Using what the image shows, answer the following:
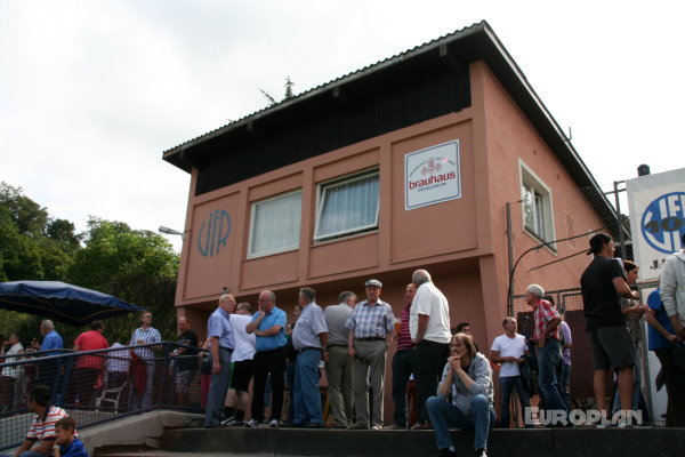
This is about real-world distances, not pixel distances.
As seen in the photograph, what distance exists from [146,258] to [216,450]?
38454mm

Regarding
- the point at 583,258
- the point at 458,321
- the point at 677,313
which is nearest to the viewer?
the point at 677,313

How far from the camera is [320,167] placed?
44.5 feet

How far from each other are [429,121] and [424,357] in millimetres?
6024

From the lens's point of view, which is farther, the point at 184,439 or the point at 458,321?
the point at 458,321

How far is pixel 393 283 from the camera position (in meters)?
12.0

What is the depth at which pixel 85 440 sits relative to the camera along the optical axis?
7.76 m

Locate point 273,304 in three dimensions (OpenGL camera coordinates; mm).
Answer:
(-928, -1020, -8508)

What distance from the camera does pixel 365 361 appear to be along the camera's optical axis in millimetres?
7793

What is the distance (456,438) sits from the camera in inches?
240

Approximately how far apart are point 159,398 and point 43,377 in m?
1.61

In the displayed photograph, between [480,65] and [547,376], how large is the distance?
6.28 m

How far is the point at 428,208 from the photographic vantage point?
37.5ft

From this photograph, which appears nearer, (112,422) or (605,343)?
(605,343)

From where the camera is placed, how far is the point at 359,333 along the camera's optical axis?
7.83m

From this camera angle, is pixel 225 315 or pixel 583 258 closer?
pixel 225 315

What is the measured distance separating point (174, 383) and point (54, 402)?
5.54ft

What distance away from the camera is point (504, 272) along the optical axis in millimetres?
10594

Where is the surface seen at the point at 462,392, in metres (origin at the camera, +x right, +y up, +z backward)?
(1.15, -1.56, -6.02)

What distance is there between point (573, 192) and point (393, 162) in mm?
5349

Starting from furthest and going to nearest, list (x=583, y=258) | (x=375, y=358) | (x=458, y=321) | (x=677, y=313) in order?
(x=583, y=258) > (x=458, y=321) > (x=375, y=358) > (x=677, y=313)

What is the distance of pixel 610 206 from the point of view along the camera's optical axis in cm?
1524

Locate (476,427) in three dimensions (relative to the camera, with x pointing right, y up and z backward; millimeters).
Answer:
(1202, -1786, -5676)
